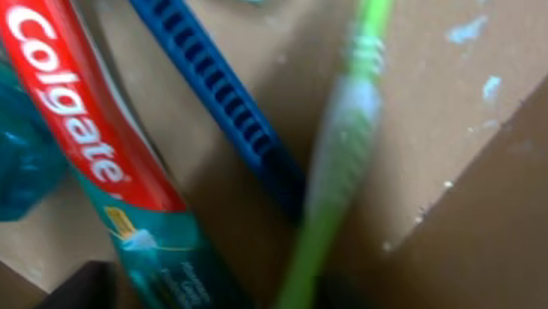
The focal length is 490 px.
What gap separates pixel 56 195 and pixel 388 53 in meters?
0.109

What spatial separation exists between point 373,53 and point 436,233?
0.056m

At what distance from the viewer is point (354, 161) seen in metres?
0.151

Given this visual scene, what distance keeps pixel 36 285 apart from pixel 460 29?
0.501ft

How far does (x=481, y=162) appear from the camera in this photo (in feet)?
0.506

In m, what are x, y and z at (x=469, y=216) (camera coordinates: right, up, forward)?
(0.054, -0.017, 0.146)

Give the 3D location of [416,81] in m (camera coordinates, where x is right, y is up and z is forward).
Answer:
(0.041, 0.022, 0.148)

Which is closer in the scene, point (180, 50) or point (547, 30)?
point (180, 50)

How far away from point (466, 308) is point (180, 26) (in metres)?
0.100

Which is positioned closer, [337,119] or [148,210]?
[148,210]

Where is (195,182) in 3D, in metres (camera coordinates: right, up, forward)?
(-0.024, -0.008, 0.149)

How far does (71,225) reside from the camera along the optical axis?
0.149 metres

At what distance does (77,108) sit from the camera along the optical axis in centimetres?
11.0

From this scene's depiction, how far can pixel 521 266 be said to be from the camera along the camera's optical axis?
0.403ft

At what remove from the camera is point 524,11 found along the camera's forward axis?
5.73 inches

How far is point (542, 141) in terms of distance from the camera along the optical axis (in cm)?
14.0

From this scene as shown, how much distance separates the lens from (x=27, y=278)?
0.500 ft

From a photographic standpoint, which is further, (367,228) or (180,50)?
(367,228)

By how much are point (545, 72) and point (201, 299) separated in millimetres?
119

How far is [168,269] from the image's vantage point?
0.132 meters

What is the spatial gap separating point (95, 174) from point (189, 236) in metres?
0.031
